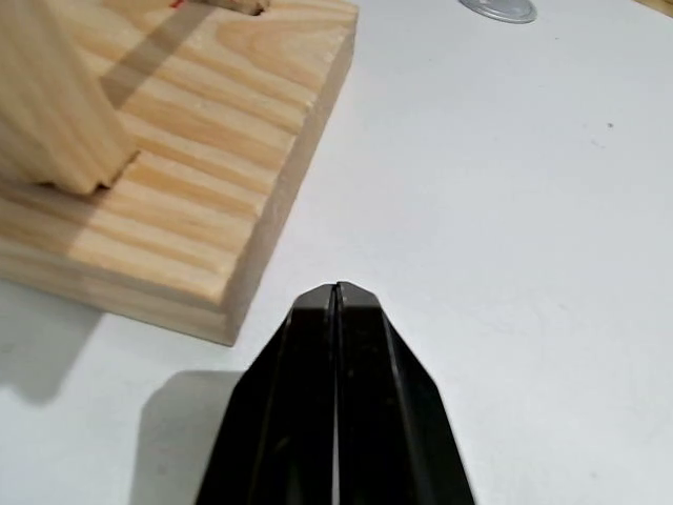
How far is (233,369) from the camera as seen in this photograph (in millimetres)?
86

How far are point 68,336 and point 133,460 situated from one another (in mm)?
37

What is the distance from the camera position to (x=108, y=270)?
0.243 feet

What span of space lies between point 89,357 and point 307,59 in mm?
123

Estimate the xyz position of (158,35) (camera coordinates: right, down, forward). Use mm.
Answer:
(-64, -84, 113)

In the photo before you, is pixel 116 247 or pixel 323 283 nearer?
pixel 116 247

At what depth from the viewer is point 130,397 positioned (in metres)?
0.081

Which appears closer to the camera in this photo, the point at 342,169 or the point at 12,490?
the point at 12,490

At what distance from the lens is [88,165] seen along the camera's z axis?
0.242ft

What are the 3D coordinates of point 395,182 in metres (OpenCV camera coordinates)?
(0.023, -0.035, 0.126)

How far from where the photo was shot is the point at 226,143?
0.098 metres

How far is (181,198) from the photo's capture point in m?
0.086

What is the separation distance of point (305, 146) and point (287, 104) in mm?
15

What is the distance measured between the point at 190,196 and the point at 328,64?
0.080 meters

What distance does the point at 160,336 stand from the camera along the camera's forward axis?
88 mm

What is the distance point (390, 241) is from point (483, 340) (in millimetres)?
44

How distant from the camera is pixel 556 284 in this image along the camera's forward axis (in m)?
0.114

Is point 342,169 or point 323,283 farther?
point 342,169

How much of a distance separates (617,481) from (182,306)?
0.411ft

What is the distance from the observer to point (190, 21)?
121mm

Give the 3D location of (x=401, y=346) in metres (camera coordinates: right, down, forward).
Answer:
(0.015, 0.018, 0.075)
